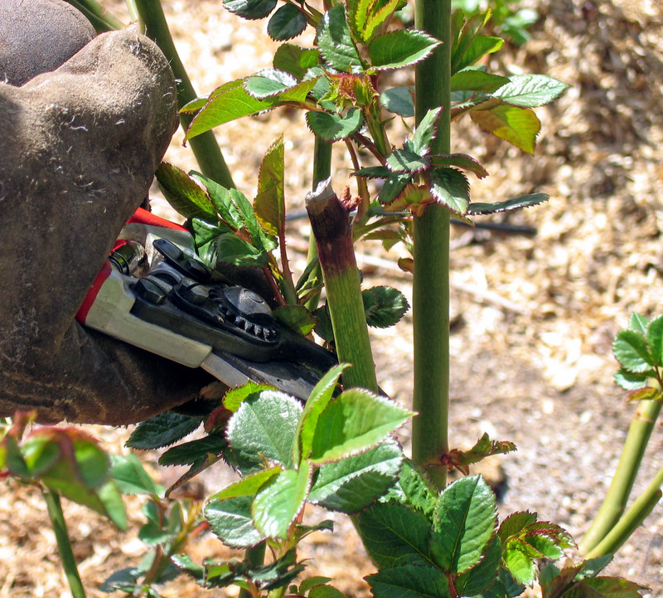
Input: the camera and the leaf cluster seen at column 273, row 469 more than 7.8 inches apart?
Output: yes
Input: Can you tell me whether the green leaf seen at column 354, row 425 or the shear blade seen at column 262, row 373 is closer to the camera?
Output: green leaf
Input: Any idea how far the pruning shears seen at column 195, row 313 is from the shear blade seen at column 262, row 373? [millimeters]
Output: 38
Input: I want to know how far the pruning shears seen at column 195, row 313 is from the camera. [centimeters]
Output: 44.0
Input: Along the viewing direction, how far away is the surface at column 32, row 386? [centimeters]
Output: 39.2
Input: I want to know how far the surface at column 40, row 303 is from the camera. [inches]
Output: 15.1
